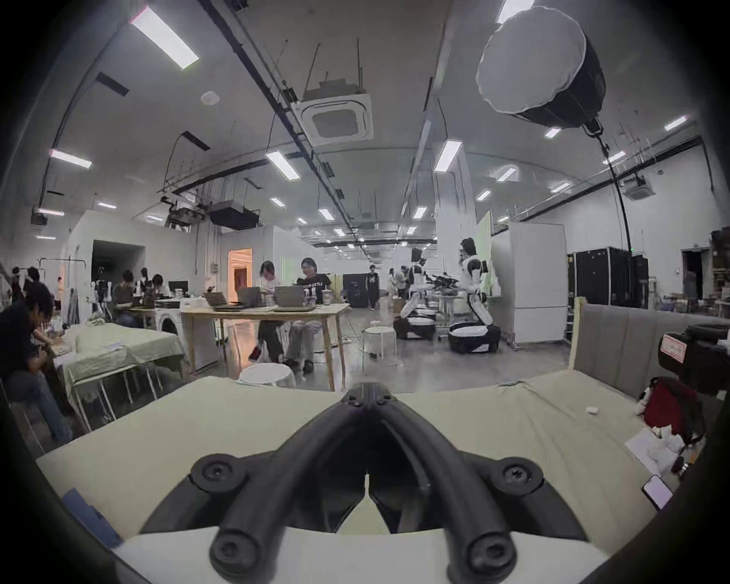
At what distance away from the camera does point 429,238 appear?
878.4cm

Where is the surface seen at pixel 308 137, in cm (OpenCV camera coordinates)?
(-87.3, -238.6, 270.3)

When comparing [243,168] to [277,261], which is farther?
[277,261]

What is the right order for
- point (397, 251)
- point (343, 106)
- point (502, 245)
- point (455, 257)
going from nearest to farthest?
point (343, 106)
point (502, 245)
point (455, 257)
point (397, 251)

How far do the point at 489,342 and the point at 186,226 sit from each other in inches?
360.49

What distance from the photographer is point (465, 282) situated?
8.359 ft

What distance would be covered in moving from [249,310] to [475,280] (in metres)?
2.572

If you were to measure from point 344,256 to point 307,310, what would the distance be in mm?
7662

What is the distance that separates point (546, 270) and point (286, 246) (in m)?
7.513

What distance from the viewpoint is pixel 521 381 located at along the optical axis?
30.97 inches

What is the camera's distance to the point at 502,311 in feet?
9.591

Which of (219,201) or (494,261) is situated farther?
(219,201)

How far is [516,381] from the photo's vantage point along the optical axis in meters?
0.802

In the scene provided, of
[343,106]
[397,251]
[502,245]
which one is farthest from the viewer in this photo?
[397,251]

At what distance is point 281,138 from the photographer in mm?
4412

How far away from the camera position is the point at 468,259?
2.618 metres

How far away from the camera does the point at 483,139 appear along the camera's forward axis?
4.535m

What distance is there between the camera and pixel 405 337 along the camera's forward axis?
3535mm

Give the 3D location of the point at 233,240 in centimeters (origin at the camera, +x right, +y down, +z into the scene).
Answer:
(-471.8, -188.1, 668.0)

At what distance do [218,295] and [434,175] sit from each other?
604.2cm

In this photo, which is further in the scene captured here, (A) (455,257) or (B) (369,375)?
(A) (455,257)

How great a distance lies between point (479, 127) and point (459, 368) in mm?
5840

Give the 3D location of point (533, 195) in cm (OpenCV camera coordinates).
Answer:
(679.6, -394.5, 649.3)
